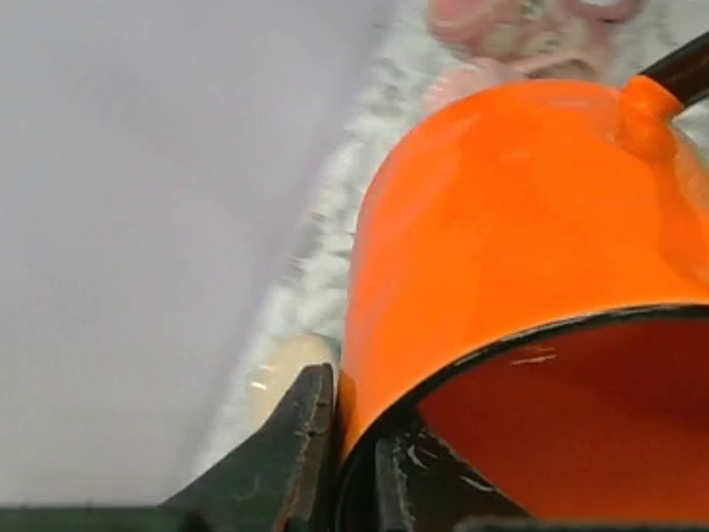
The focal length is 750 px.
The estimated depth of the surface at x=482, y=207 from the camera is 5 inches.
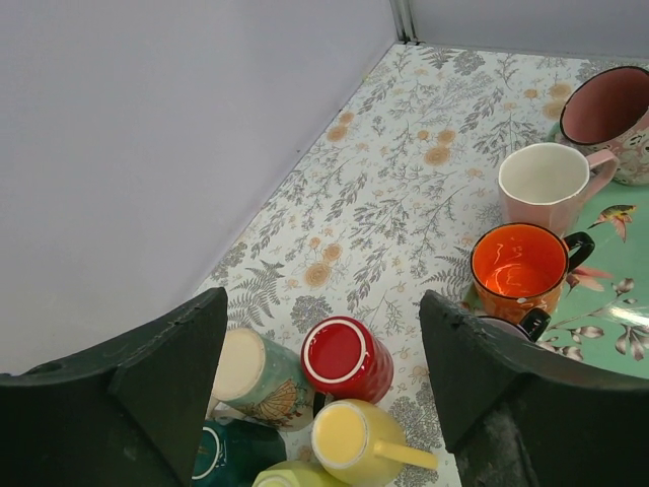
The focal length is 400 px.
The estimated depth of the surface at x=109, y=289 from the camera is 22 inches.
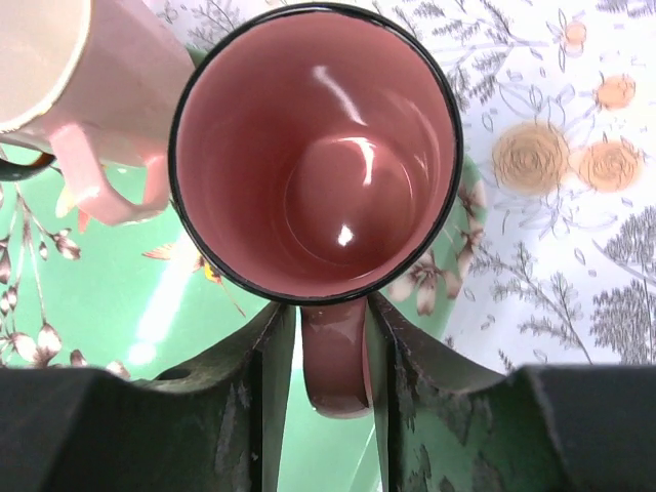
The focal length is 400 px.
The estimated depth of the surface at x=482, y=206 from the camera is 9 inches.
